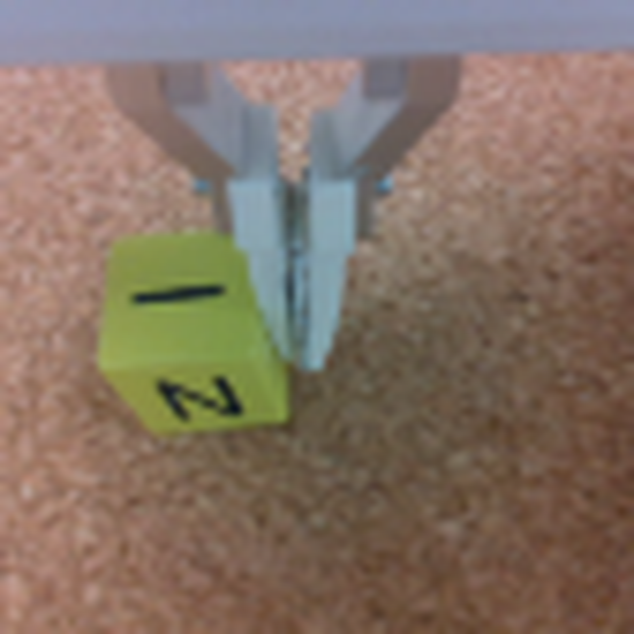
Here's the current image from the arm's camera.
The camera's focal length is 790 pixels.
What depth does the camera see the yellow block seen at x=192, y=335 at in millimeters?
Approximately 240mm.
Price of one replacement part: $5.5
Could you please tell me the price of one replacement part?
$5.5
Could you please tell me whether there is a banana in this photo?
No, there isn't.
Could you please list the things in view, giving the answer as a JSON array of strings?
["robot gripper", "yellow-green block with black markings", "speckled brown cork-like surface"]
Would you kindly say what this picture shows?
A gripper with two pale fingers is held close together beside a yellow-green block with black markings, on a speckled brown cork-like surface.
